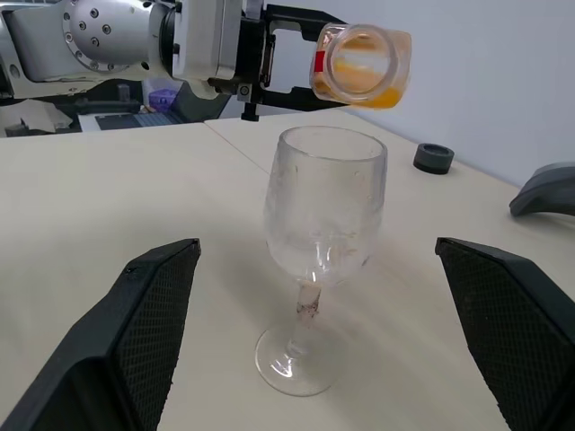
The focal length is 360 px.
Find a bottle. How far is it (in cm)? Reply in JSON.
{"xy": [372, 49], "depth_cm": 19.5}
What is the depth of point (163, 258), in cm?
8.0
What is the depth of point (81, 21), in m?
0.235
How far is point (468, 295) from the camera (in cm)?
8.7
